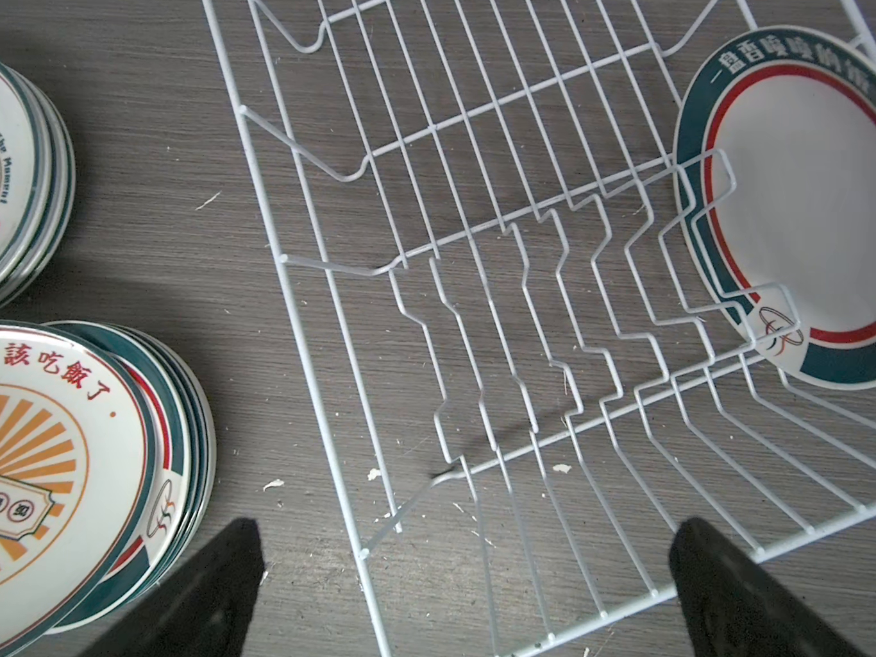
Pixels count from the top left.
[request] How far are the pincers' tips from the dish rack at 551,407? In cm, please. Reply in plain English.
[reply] The dish rack at 551,407 sits 23.0 centimeters from the gripper's fingertips.
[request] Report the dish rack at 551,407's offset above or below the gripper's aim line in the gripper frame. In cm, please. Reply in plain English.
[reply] The up/down offset of the dish rack at 551,407 from the tool axis, in gripper coordinates, is 12.4 centimeters down.
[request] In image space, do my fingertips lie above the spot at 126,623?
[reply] Yes.
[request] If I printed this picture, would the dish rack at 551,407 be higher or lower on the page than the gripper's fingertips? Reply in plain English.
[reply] The dish rack at 551,407 is higher in the picture.
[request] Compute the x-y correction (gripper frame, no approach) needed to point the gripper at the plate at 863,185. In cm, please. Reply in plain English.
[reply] The in-plane displacement from the gripper axis to the plate at 863,185 amounts to 17.1 centimeters right and 4.2 centimeters up.
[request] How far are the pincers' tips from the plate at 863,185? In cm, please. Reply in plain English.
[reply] The plate at 863,185 sits 21.8 centimeters from the gripper's fingertips.
